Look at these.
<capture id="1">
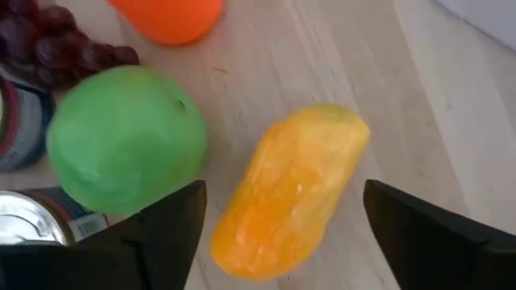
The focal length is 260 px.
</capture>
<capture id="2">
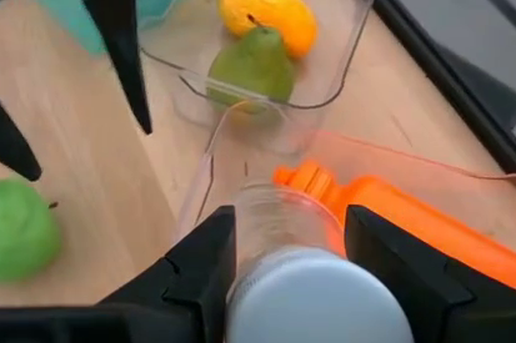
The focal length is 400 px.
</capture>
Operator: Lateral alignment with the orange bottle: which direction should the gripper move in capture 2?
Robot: right
